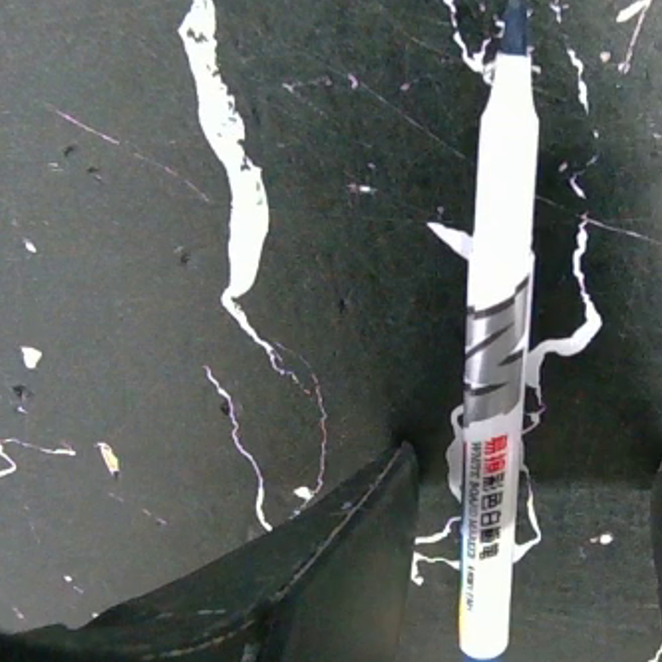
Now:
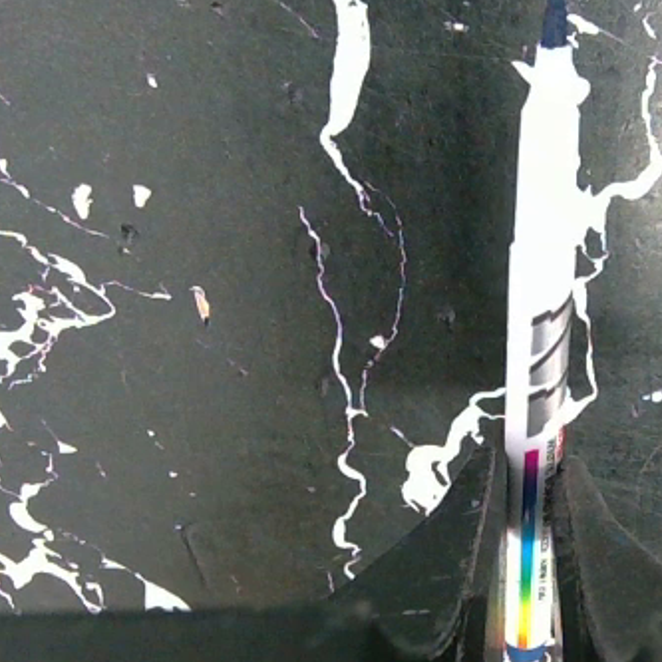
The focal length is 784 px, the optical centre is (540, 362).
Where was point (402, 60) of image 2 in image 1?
[304, 223]
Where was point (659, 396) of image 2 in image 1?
[607, 539]
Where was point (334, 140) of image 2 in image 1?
[237, 302]
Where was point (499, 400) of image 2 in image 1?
[439, 543]
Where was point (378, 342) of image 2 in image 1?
[303, 493]
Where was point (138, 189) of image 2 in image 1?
[27, 351]
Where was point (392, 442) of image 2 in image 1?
hidden
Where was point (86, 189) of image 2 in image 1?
out of view
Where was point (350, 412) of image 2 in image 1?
hidden
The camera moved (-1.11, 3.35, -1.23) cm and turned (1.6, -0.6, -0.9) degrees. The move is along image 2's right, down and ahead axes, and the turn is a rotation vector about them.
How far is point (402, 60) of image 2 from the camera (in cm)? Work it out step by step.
Same point in image 1: (304, 223)
Lens distortion: small
With the camera's turn undone = (304, 223) rotated by (-1.6, 0.6, 0.9) degrees = (316, 242)
Shift in y = 242 − 60 = 182 px
Pixels from centre = 242 − 362 = -120 px
Depth = (focal length × move down − pixels from centre × move ahead) / shift = (784 × 3.35 − (-120) × (-1.23)) / 182 = (2626.4 − 147.6) / 182 = 2478.8 / 182 = 13.6 cm
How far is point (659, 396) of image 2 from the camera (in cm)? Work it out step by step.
Same point in image 1: (607, 539)
Lens distortion: small
With the camera's turn undone = (607, 539) rotated by (-1.6, 0.6, 0.9) degrees = (613, 563)
Shift in y = 563 − 396 = 167 px
Pixels from centre = 563 − 362 = 201 px
Depth = (focal length × move down − pixels from centre × move ahead) / shift = (784 × 3.35 − 201 × (-1.23)) / 167 = (2626.4 − (-247.23)) / 167 = 2873.63 / 167 = 17.2 cm
